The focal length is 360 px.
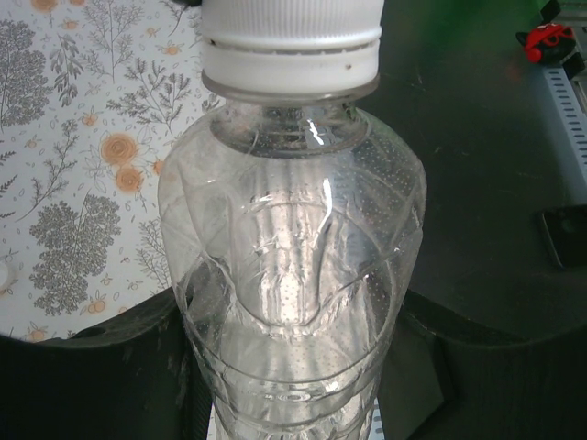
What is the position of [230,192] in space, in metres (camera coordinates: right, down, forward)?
(-0.012, -0.006, 0.073)

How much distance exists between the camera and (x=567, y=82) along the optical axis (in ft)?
1.808

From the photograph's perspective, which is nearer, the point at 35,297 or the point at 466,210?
the point at 35,297

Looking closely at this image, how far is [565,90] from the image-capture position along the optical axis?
0.546m

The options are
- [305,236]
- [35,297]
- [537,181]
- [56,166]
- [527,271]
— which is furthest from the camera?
[537,181]

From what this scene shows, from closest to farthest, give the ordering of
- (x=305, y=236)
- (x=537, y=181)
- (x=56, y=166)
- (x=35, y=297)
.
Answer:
(x=305, y=236), (x=35, y=297), (x=56, y=166), (x=537, y=181)

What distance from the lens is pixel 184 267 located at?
8.4 cm

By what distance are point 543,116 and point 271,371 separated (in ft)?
2.021

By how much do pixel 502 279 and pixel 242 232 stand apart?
0.457 m

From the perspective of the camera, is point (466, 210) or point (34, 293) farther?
point (466, 210)

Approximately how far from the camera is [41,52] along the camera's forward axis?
1.450 ft

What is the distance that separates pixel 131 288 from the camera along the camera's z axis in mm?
372

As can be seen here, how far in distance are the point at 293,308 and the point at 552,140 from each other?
0.597 metres

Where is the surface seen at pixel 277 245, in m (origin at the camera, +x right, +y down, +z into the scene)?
(-0.002, 0.005, 0.069)

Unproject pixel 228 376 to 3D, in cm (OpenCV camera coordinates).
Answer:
(-1.3, 3.4, 7.8)

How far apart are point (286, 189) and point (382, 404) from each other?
2.90 inches

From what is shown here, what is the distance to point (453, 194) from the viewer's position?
46.2 centimetres

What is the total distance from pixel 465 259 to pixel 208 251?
16.89 inches

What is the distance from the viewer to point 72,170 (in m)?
0.401

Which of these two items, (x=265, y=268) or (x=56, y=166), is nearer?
(x=265, y=268)

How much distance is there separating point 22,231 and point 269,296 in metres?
0.411

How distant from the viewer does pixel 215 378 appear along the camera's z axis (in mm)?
83

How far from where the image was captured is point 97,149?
0.413 metres
